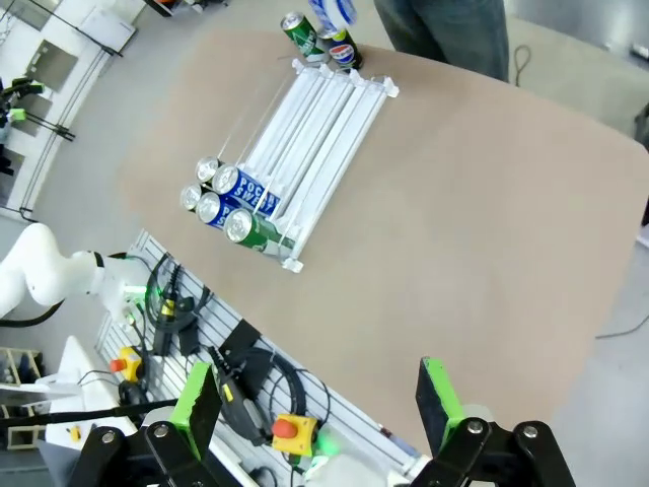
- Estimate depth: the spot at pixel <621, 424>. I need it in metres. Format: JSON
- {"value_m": 0.956}
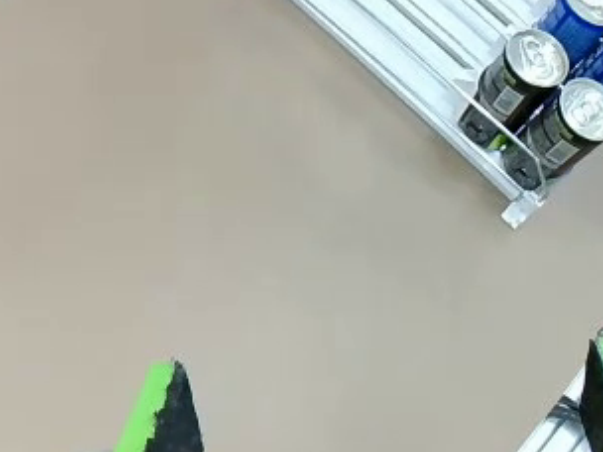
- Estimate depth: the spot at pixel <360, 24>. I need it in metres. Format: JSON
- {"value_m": 0.636}
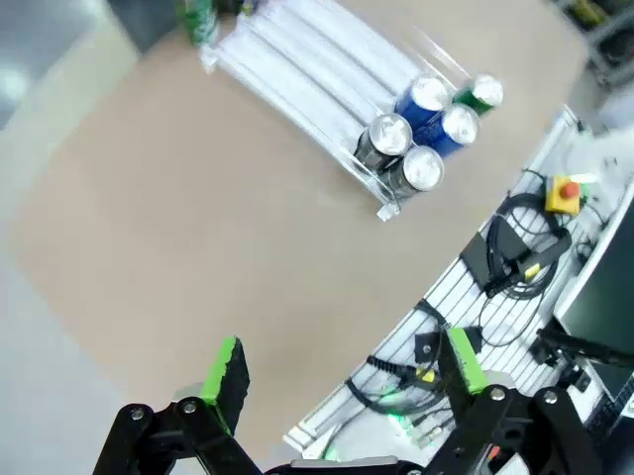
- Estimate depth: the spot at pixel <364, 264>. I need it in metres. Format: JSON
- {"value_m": 0.522}
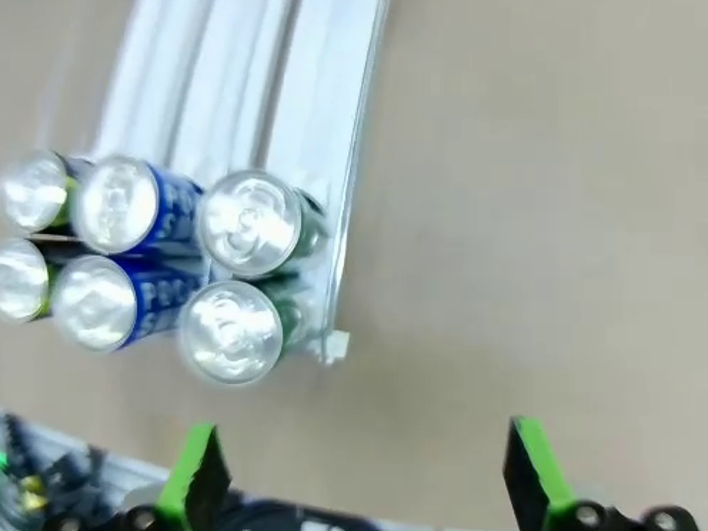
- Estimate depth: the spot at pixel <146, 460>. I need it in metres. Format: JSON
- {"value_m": 0.395}
